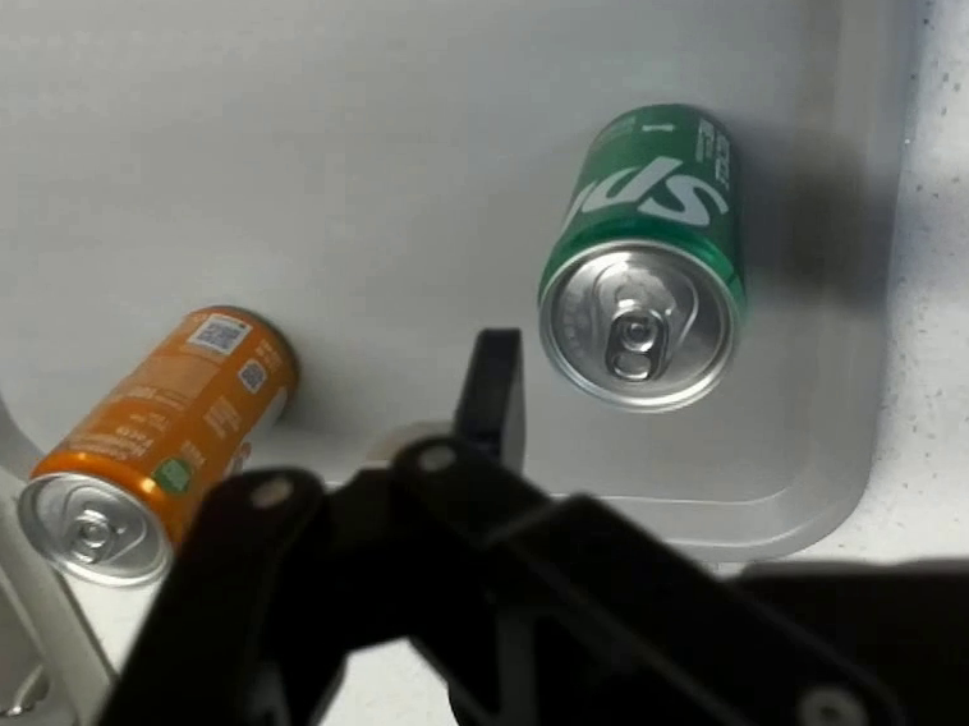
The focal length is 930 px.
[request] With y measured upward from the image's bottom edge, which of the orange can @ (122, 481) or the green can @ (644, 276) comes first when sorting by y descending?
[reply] The green can
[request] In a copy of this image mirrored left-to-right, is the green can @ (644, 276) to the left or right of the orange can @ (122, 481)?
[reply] Left
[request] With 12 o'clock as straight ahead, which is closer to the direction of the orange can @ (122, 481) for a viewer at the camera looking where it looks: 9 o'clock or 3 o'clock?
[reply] 9 o'clock
